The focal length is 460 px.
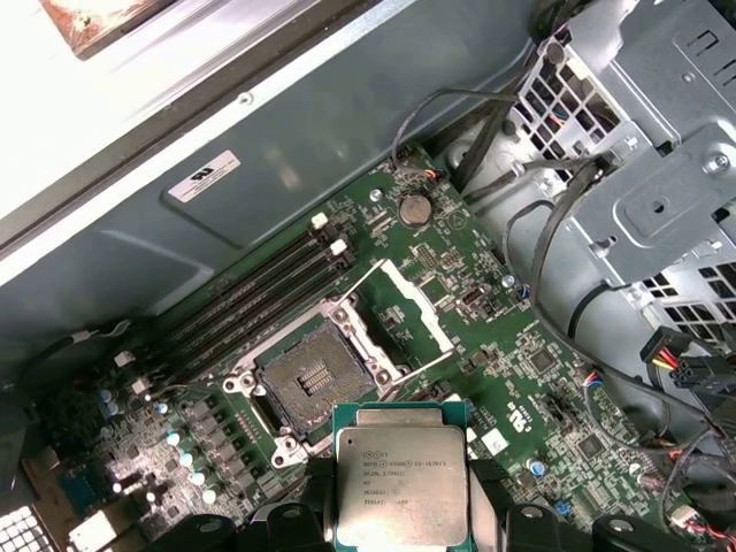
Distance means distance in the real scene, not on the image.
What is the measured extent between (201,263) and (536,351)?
0.695 ft

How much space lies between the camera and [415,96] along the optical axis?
0.247 m

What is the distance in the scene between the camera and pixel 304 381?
0.285 meters

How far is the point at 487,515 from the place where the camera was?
0.118 meters

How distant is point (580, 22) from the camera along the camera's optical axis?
0.720 ft

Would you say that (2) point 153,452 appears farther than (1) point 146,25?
No

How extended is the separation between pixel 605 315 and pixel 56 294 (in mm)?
305

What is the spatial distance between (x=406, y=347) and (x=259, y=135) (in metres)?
0.158

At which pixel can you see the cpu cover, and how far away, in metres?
(428, 321), 0.287 metres

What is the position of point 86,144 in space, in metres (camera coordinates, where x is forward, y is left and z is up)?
(0.333, 0.208, 0.102)

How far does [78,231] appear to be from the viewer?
0.150 m

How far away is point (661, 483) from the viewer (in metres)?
0.269

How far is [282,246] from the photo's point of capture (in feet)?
0.970

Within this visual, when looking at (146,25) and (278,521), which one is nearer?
(278,521)

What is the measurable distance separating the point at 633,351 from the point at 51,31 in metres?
0.476

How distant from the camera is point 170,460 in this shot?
0.283 m

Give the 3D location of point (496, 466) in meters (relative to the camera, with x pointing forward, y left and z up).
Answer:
(0.136, -0.039, -0.055)

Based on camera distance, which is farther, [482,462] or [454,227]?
[454,227]
